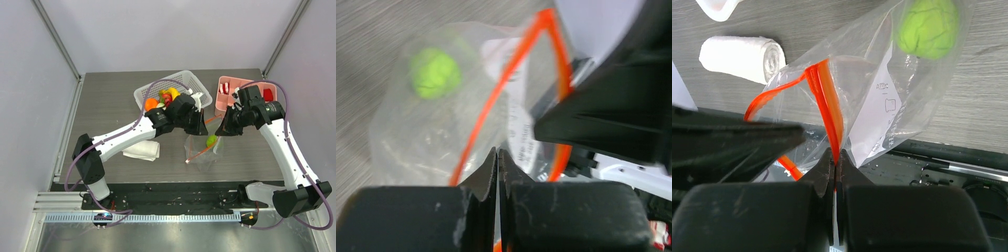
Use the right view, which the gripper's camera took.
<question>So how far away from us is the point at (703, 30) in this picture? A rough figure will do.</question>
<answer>Approximately 0.49 m.</answer>
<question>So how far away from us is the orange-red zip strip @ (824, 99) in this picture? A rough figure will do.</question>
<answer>Approximately 0.12 m.</answer>
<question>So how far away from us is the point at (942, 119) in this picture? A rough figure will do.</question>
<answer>Approximately 0.32 m.</answer>
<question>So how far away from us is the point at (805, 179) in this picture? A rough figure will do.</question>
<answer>Approximately 0.09 m.</answer>
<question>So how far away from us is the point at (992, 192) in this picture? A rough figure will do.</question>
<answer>Approximately 0.31 m.</answer>
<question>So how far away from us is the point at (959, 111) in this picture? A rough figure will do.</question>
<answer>Approximately 0.30 m.</answer>
